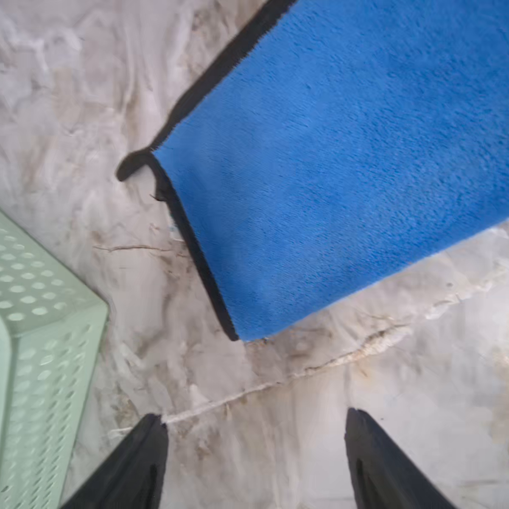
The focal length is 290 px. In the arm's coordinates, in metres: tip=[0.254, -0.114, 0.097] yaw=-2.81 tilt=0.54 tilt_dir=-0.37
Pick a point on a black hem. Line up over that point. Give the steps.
Black hem: at (266, 18)
Going straight down, the gripper lands at: (317, 333)
Gap right in the picture ≈ -0.030 m
Gap up in the picture ≈ 0.167 m
Picture right, in the arm's axes = (cos(yaw), sin(yaw)) = (cos(-2.81), sin(-2.81)) = (-0.946, -0.326)
Picture up, in the arm's axes = (-sin(yaw), cos(yaw)) = (0.326, -0.946)
Move = gap right × picture right + gap up × picture up = -0.030 × (-0.946, -0.326) + 0.167 × (0.326, -0.946) = (0.083, -0.148) m
Target = tip + move = (0.254, -0.114) + (0.083, -0.148) = (0.337, -0.262) m
Length of the move = √(0.083² + (-0.148)²) = 0.170 m
Lined up before the move (within 0.02 m)? 0.170 ≥ 0.02, so no
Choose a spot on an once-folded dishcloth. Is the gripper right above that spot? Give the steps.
Once-folded dishcloth: at (395, 121)
Going straight down, the gripper lands at: (317, 333)
Gap right in the picture ≈ 0.037 m
Gap up in the picture ≈ 0.109 m
Picture right, in the arm's axes = (cos(yaw), sin(yaw)) = (cos(-2.81), sin(-2.81)) = (-0.946, -0.326)
Picture up, in the arm's axes = (-sin(yaw), cos(yaw)) = (0.326, -0.946)
Move = gap right × picture right + gap up × picture up = 0.037 × (-0.946, -0.326) + 0.109 × (0.326, -0.946) = (0.001, -0.115) m
Target = tip + move = (0.254, -0.114) + (0.001, -0.115) = (0.255, -0.229) m
Length of the move = √(0.001² + (-0.115)²) = 0.115 m
Lined up (within 0.02 m)? 0.115 ≥ 0.02, so no
